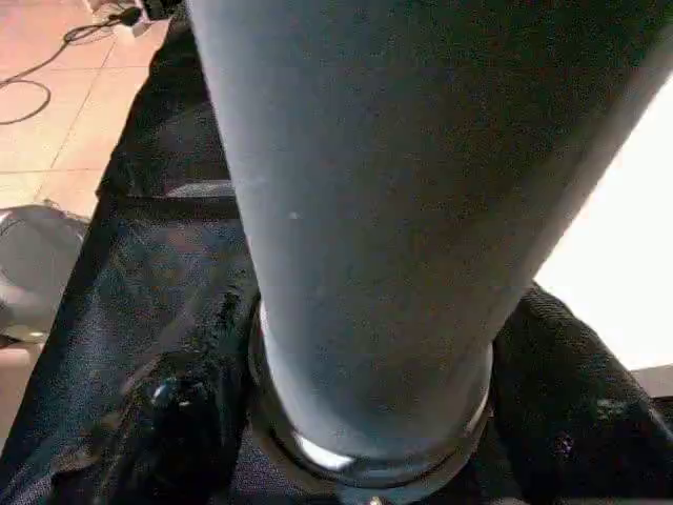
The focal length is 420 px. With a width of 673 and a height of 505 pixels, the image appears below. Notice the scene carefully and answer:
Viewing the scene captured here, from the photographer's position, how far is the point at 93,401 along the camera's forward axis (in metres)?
0.122

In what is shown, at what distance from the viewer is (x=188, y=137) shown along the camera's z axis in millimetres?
194

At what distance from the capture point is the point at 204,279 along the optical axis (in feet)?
0.490

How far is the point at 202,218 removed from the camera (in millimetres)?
168

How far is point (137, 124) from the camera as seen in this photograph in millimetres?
201

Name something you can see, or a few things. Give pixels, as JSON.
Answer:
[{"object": "leg", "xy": [390, 211]}]

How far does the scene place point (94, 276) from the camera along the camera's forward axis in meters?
0.149
